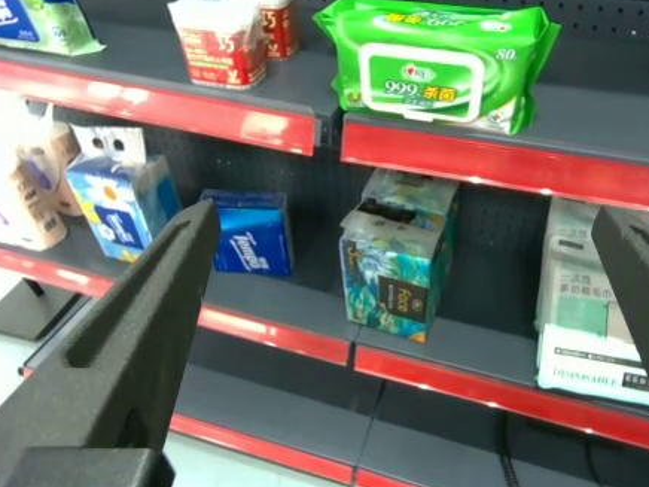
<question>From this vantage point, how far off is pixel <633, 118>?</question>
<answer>About 46 cm.</answer>
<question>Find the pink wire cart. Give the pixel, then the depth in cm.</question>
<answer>Not in view.</answer>
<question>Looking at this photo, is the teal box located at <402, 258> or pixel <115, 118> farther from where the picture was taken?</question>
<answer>Pixel <115, 118>.</answer>
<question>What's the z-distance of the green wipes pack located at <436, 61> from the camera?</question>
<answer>About 42 cm.</answer>
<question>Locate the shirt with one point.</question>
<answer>Can't see any shirt.</answer>
